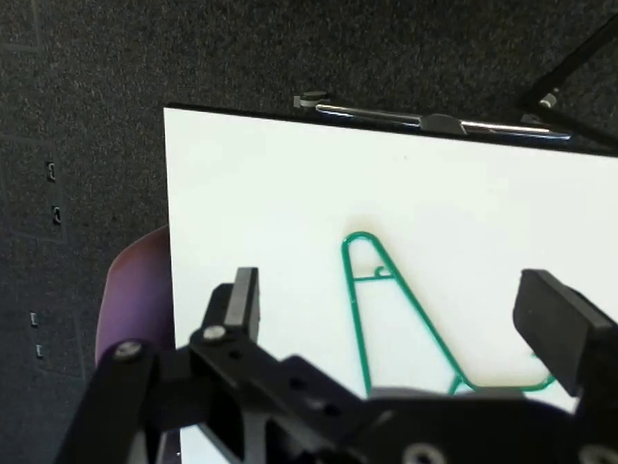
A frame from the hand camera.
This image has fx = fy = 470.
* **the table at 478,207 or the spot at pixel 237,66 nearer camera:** the table at 478,207
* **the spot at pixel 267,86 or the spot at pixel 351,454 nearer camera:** the spot at pixel 351,454
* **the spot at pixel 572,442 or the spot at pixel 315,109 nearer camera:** the spot at pixel 572,442
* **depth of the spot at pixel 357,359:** 24.4 inches
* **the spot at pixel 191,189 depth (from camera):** 21.8 inches
